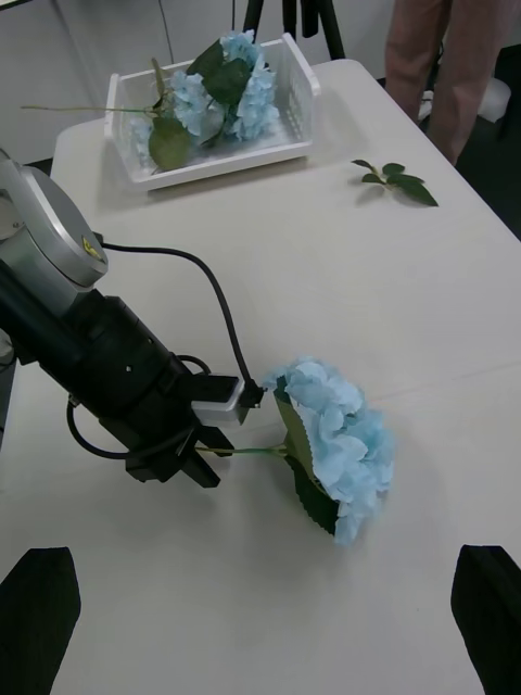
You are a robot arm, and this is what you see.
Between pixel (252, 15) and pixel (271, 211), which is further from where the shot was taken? pixel (252, 15)
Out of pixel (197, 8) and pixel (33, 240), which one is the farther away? pixel (197, 8)
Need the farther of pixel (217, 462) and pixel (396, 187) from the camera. pixel (396, 187)
